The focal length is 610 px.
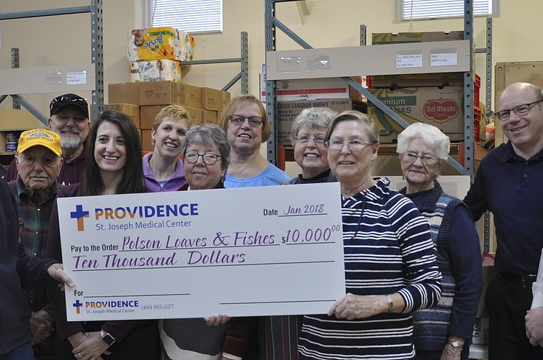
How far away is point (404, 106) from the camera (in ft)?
9.75

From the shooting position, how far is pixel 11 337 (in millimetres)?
1946

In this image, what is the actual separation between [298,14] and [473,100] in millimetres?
4155

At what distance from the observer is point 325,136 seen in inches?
84.0

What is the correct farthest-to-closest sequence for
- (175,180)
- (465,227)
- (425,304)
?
(175,180) → (465,227) → (425,304)

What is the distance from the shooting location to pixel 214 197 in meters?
1.94

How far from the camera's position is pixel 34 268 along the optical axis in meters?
2.08

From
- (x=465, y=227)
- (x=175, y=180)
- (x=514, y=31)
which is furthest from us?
(x=514, y=31)

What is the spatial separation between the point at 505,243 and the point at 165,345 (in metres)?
1.33

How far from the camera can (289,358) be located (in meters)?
2.14

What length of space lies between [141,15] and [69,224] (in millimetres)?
5827

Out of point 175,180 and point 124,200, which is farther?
point 175,180

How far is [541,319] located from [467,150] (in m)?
1.01

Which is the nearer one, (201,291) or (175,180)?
(201,291)

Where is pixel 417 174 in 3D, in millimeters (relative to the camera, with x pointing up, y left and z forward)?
(21, -541, 2253)

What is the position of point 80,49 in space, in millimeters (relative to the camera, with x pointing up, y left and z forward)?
(1591, 2329, 7514)

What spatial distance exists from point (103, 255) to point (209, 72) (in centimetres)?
528

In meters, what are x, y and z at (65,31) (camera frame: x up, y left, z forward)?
(1.81, 2.51, 7.54)

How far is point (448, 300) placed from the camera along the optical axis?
2.14 m

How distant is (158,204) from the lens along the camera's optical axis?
1.98m

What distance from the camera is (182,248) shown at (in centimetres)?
196

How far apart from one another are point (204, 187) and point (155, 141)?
34.8 inches

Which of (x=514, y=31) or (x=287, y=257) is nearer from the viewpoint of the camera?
(x=287, y=257)
